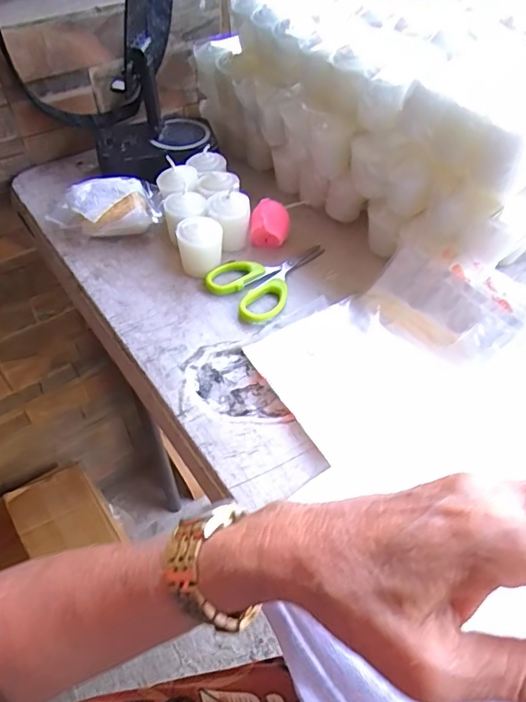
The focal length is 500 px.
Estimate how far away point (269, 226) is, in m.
0.432
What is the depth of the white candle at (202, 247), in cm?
42.2
